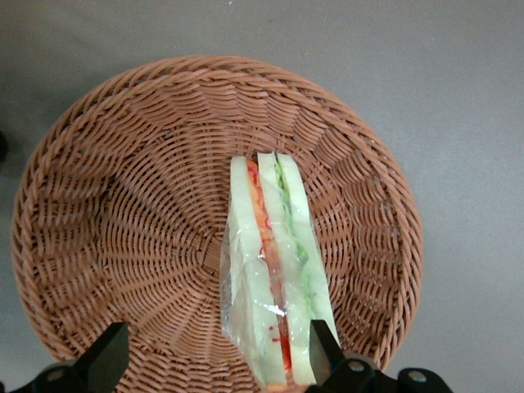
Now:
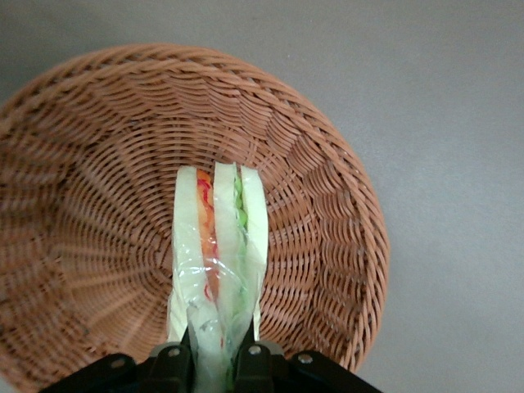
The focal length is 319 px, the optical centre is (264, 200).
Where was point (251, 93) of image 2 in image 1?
[279, 93]
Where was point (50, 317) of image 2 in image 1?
[104, 320]
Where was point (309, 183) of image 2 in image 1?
[338, 173]
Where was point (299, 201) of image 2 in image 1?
[328, 192]
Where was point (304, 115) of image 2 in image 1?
[331, 109]
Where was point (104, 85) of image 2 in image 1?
[140, 100]
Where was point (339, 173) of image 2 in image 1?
[368, 161]
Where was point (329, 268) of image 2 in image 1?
[363, 252]
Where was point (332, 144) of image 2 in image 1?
[359, 134]
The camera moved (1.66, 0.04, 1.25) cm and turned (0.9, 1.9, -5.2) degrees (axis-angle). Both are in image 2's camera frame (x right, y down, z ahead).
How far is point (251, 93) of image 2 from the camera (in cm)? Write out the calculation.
Same point in image 1: (279, 93)
Lens distortion: small
Corrected for the turn = (279, 93) rotated by (-0.9, -1.9, 5.2) degrees = (278, 100)
Parallax in x = 278 - 251 = 27 px
Pixels from centre = 278 - 264 = 14 px
Depth = (focal length * move right - pixels from centre * move ahead) / parallax = (319 * 1.66 - 14 * 1.25) / 27 = (529.54 - 17.5) / 27 = 512.04 / 27 = 19.0 cm
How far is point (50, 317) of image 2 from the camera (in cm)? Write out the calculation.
Same point in image 1: (104, 320)
Lens distortion: small
Corrected for the turn = (104, 320) rotated by (-0.9, -1.9, 5.2) degrees = (79, 312)
Parallax in x = 79 - 50 = 29 px
Pixels from centre = 79 - 264 = -185 px
Depth = (focal length * move right - pixels from centre * move ahead) / parallax = (319 * 1.66 - (-185) * 1.25) / 29 = (529.54 - (-231.25)) / 29 = 760.79 / 29 = 26.2 cm
